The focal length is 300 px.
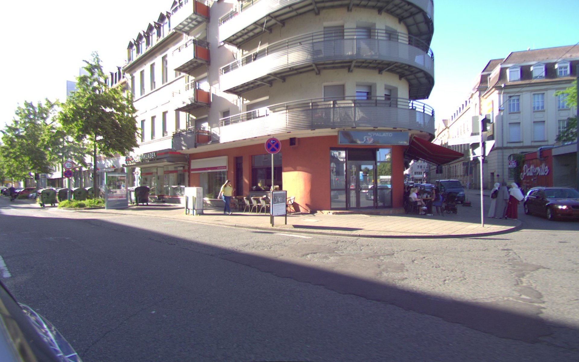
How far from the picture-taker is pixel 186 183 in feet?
74.9

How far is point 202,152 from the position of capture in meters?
19.9

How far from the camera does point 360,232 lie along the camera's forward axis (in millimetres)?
10157

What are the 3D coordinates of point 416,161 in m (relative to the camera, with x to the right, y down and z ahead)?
(10.57, -1.47, 24.13)

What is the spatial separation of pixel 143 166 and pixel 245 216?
1355 cm

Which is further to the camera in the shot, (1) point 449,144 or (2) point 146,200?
(2) point 146,200

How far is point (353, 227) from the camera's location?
11119 millimetres

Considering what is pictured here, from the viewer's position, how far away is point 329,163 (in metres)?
14.4

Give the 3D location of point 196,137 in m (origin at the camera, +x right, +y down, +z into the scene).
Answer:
(-5.70, -2.68, 19.42)

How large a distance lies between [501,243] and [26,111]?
50.7m

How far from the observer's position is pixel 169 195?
82.3ft

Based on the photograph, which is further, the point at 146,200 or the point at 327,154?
the point at 146,200

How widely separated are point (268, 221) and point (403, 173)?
784cm

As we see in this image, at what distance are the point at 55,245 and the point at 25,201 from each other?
135 ft

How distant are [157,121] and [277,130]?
54.9ft

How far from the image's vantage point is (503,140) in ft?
167

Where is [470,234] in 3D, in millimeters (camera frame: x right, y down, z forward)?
(5865, 1673, 9488)

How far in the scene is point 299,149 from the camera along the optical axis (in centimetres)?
1501

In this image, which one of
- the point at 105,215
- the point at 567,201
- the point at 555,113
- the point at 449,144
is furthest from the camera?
the point at 555,113

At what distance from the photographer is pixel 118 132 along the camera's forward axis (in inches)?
915

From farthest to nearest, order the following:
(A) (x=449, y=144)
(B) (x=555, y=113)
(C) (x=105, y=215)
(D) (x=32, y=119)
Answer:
(B) (x=555, y=113) > (D) (x=32, y=119) > (C) (x=105, y=215) > (A) (x=449, y=144)

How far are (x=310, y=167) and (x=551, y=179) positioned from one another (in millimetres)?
32799

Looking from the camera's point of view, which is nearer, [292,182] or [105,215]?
[292,182]
